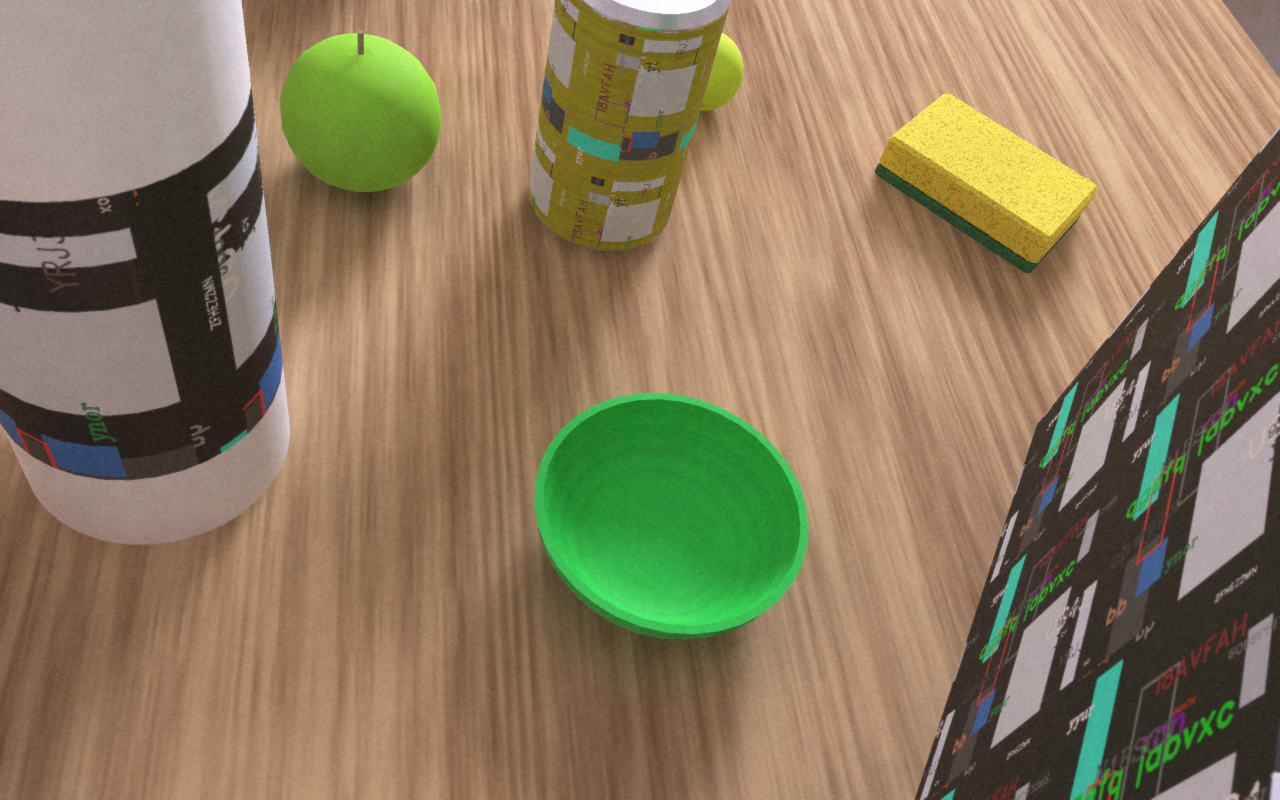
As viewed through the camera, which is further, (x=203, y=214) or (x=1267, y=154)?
(x=1267, y=154)

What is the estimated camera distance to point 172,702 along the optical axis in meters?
0.334

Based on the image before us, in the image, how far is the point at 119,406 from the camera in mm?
304

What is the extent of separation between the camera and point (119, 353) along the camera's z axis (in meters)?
0.287

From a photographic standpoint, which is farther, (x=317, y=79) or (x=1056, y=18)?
(x=1056, y=18)

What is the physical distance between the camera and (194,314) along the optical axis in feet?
0.959

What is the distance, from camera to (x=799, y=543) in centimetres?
37.5

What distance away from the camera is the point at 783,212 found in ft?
1.724

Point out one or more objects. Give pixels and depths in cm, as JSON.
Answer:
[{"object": "bowl", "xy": [670, 515], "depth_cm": 40.4}]

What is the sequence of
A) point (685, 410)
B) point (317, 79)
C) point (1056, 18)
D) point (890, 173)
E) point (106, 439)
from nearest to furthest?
point (106, 439)
point (685, 410)
point (317, 79)
point (890, 173)
point (1056, 18)

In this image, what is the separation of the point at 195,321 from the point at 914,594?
0.268 m

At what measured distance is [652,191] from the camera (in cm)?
46.0

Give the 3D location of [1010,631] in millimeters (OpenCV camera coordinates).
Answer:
(119, 75, 350)

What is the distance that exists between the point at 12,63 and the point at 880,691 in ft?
1.036

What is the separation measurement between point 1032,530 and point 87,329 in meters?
0.309

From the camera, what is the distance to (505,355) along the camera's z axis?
0.440 meters

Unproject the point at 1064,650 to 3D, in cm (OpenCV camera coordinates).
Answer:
(11.4, 6.7, 29.1)

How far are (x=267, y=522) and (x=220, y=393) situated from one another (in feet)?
0.227
